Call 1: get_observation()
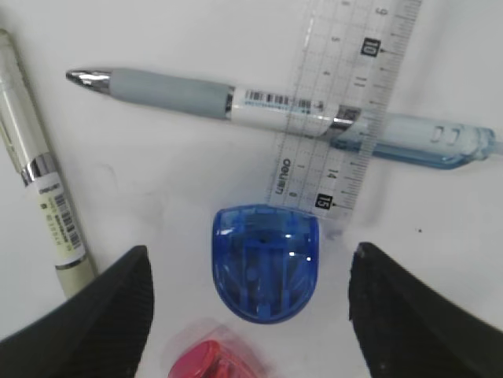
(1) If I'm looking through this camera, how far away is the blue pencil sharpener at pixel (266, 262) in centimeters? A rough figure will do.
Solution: 13cm
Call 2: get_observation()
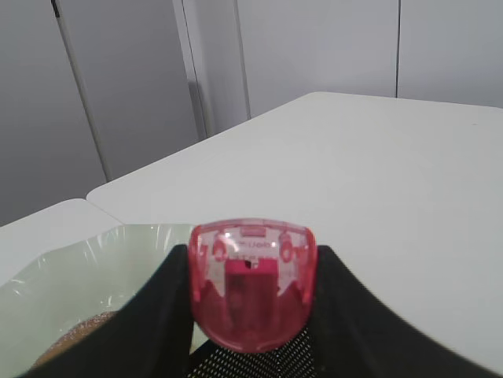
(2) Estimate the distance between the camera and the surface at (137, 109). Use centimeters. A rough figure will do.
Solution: 108cm
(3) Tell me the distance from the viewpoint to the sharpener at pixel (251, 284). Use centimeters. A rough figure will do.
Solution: 11cm
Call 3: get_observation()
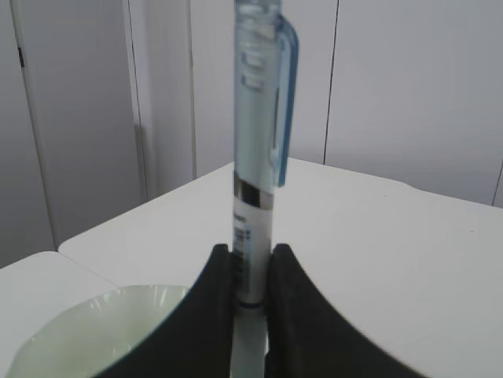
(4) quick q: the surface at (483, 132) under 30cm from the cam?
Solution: no
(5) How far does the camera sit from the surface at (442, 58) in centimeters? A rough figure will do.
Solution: 83cm
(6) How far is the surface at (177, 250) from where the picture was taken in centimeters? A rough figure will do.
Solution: 64cm
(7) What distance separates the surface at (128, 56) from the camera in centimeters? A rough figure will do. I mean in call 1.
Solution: 13cm
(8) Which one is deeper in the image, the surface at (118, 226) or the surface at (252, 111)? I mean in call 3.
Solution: the surface at (118, 226)
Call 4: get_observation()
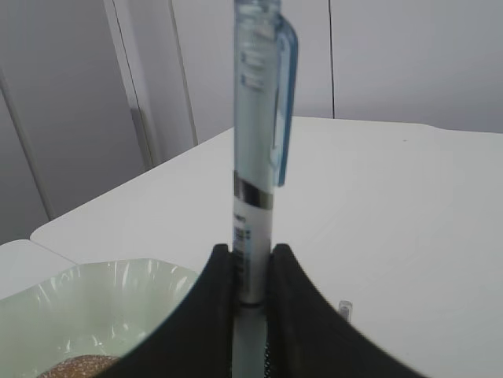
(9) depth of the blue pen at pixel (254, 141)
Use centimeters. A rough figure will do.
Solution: 10cm
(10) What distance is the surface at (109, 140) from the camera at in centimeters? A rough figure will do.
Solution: 117cm
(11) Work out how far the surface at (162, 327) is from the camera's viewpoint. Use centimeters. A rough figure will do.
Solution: 8cm
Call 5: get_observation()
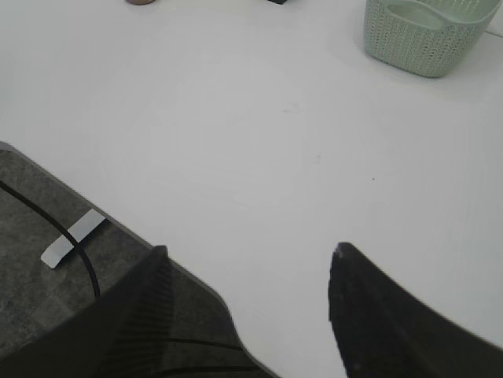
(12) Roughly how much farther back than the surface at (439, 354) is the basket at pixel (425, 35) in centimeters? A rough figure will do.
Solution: 41cm
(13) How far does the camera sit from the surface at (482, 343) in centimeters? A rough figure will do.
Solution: 7cm
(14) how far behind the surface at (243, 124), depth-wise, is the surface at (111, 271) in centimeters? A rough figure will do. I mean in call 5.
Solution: 72cm
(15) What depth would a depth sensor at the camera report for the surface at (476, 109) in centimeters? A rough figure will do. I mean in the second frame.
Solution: 69cm
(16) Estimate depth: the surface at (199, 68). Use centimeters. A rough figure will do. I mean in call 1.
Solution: 13cm
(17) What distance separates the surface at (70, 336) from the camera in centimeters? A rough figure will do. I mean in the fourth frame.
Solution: 35cm
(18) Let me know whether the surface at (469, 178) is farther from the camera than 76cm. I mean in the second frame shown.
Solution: no
